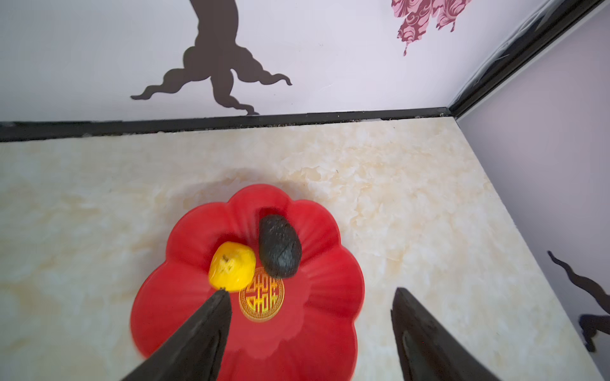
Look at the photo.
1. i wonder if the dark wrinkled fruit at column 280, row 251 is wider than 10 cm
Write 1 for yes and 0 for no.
0
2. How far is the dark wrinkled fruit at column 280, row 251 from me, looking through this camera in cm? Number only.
26.4
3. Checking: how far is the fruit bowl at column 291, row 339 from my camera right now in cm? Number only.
27.7
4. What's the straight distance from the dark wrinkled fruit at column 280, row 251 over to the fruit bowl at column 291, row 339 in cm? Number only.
11.2
